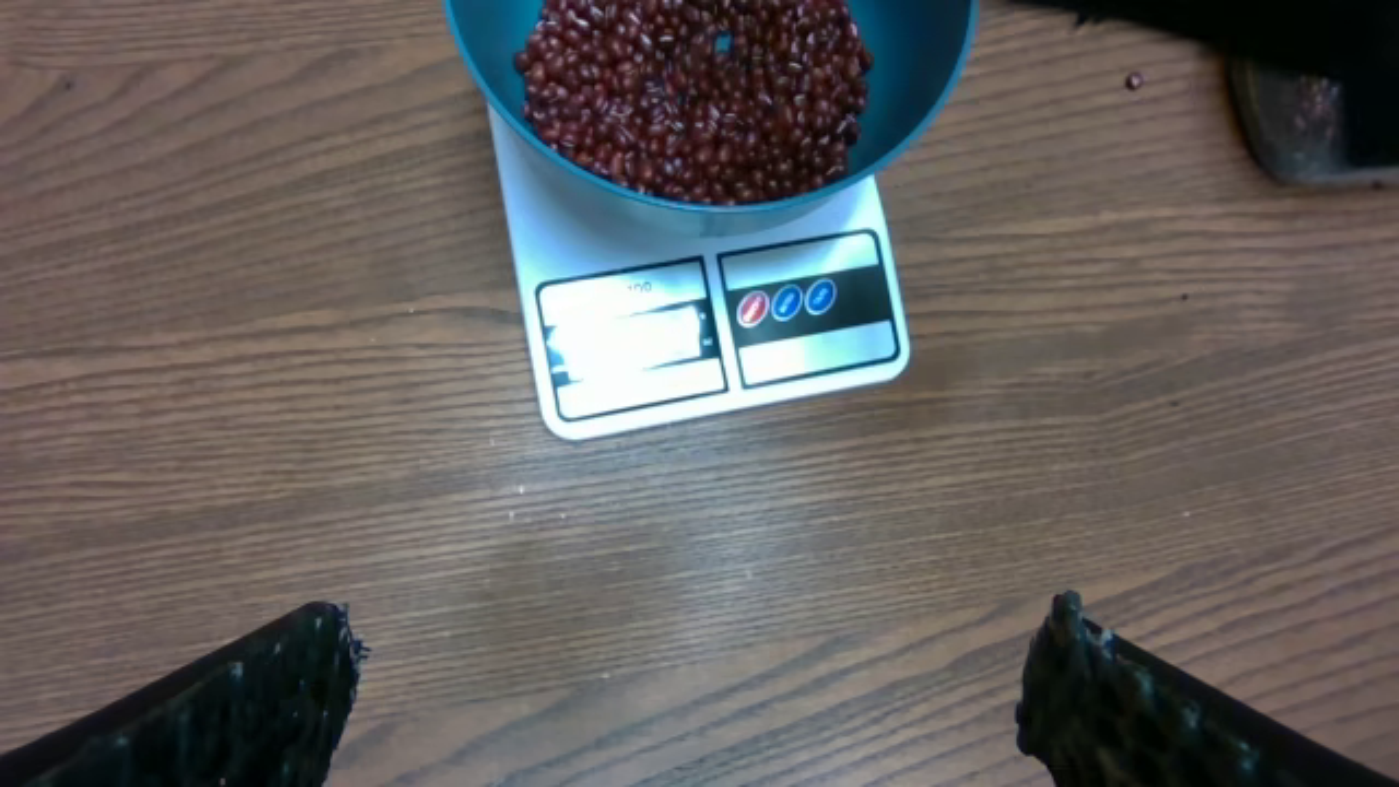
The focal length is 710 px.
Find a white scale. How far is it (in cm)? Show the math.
Location: (683, 326)
Opposite edges: (518, 279), (882, 213)
Size in the image = √((882 - 518)² + (279 - 213)²) = 370 px
Real size ≈ 15.1 cm
Distance from the camera = focal length × real size / size in the image = 710 × 15.1 / 370 = 29.0 cm
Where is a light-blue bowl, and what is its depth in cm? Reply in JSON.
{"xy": [914, 31], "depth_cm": 25.1}
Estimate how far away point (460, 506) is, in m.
0.284
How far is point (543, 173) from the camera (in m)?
0.287
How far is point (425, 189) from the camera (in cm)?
30.4
